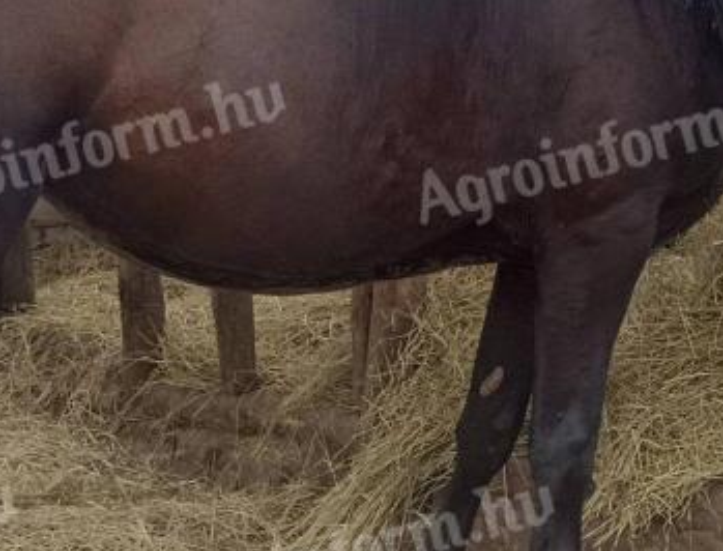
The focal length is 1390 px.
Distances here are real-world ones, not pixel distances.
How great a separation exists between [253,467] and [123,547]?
0.68 meters

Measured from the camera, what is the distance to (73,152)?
2.86 m

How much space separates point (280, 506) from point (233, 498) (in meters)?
0.22

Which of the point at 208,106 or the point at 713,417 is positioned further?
the point at 713,417

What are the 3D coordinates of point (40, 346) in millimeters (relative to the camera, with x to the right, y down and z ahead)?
(-1547, 341, 6740)

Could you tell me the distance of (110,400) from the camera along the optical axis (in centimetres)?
599

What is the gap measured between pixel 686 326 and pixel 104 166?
2.10 m

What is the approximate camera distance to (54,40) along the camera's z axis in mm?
2738

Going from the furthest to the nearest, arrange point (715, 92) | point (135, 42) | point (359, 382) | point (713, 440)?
point (359, 382), point (713, 440), point (715, 92), point (135, 42)

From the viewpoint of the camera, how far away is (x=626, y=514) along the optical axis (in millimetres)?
4040

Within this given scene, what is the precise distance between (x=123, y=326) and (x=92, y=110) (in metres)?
3.27

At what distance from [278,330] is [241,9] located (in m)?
3.30

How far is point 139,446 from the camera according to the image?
5.71m

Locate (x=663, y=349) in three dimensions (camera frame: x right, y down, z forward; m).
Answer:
(0.92, 0.22, 4.30)

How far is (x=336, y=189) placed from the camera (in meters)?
3.04

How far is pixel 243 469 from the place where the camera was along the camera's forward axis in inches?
204

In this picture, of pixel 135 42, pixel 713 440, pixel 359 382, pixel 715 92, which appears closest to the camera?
pixel 135 42

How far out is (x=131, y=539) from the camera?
4673 mm

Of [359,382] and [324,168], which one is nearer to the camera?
[324,168]

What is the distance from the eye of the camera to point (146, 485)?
209 inches

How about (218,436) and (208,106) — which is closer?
(208,106)

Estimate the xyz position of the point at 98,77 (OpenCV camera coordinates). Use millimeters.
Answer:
(-534, -401, 2794)

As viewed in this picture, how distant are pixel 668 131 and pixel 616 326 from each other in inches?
19.0
